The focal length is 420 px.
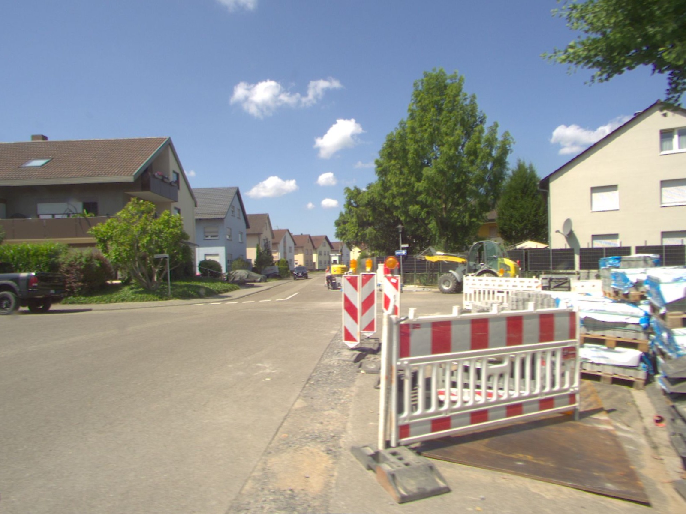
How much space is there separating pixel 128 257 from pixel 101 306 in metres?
4.26

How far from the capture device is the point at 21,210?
2633cm

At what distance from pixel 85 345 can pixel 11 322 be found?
615 cm

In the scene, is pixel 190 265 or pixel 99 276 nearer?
pixel 99 276

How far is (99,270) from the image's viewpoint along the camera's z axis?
2060 centimetres

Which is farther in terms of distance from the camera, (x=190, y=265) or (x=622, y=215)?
(x=190, y=265)

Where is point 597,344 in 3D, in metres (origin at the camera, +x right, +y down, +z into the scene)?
(3.39, 1.13, 5.69)

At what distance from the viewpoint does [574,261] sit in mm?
22579

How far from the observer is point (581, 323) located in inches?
160

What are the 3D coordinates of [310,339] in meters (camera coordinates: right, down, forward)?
(-0.66, 1.58, 8.36)

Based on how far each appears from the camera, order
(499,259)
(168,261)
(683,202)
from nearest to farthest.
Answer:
(499,259) → (168,261) → (683,202)

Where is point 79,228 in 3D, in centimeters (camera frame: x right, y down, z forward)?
(-1553, -163, 2447)

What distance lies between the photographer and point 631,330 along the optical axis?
5352 millimetres

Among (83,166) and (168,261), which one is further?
(83,166)

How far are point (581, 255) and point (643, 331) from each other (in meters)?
19.3

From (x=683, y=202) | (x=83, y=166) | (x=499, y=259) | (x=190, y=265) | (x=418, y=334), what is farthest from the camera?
(x=190, y=265)

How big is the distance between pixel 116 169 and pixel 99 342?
69.6 ft

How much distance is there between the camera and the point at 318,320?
1095cm

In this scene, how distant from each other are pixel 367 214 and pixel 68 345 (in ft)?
87.1

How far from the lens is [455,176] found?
88.8 ft

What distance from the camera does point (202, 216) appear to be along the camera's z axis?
44366 millimetres

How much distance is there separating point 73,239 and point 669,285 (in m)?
30.1

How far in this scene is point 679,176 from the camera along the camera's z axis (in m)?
23.6
